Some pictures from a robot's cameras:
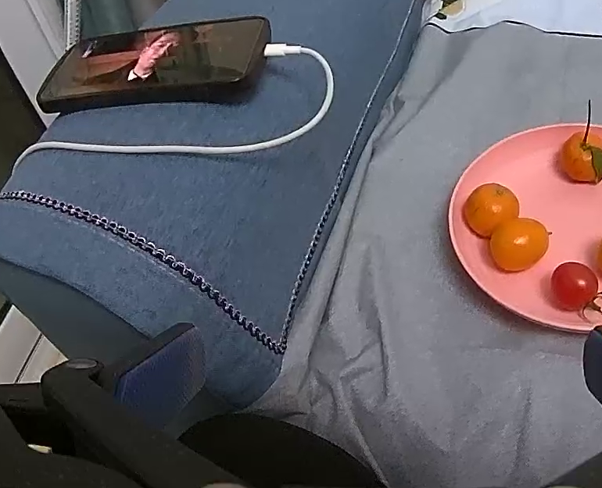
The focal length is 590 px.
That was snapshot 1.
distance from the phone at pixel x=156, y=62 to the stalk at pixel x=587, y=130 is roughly 33.6 centimetres
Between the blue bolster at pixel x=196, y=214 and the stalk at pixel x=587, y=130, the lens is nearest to the blue bolster.
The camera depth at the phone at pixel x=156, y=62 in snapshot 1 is 36.3 centimetres.
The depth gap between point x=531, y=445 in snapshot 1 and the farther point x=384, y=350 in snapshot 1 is 5.5 centimetres.
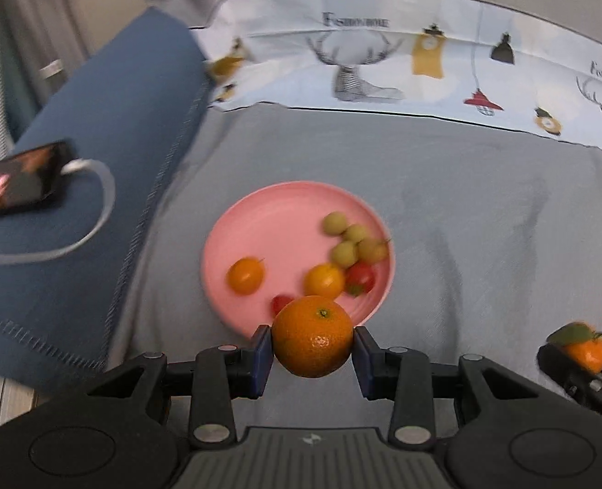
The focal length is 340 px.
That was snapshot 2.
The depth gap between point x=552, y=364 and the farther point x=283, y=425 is 13.4 centimetres.
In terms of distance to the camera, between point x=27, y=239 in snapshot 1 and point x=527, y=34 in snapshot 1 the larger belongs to point x=527, y=34 in snapshot 1.
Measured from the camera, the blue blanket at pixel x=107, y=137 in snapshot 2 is 32.1 centimetres away.
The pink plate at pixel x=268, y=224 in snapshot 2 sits 39.3 centimetres from the camera.
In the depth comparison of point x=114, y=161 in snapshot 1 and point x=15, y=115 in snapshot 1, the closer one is point x=114, y=161 in snapshot 1.
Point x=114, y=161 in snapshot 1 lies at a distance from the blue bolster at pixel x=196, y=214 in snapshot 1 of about 6.1 centimetres.
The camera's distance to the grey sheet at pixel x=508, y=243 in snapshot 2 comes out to 36.8 centimetres.
